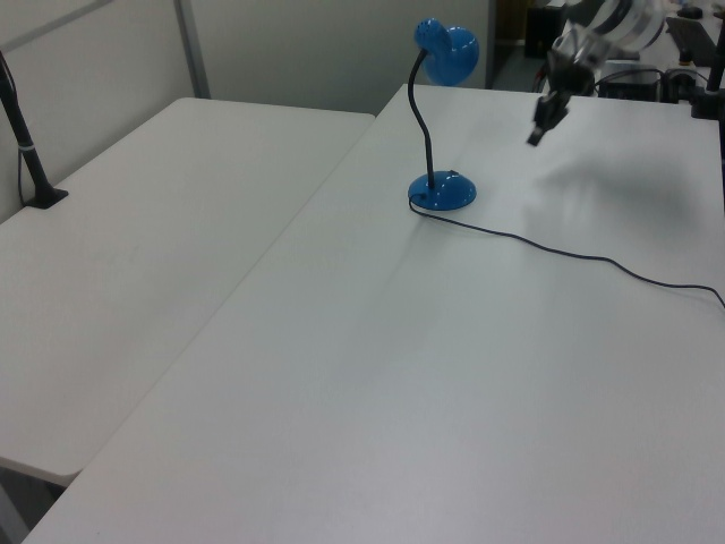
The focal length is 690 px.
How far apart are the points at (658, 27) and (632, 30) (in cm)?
4.7
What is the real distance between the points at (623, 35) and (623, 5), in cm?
5.7
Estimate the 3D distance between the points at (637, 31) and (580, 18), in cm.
10.3
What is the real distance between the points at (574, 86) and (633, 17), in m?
0.18
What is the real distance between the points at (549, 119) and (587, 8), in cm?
24.7
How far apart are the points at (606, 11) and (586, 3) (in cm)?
3.7
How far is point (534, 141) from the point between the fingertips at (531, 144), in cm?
1.9
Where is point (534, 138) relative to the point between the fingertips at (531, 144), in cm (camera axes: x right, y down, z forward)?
0.0, -0.8, -1.9
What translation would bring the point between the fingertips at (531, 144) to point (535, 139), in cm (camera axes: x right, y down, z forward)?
0.2, -0.5, -2.0
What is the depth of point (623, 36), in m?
1.21
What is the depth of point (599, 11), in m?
1.17
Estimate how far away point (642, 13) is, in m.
1.18
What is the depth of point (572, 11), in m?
1.20
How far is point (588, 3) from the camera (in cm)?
116.4
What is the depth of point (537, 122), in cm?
137.0
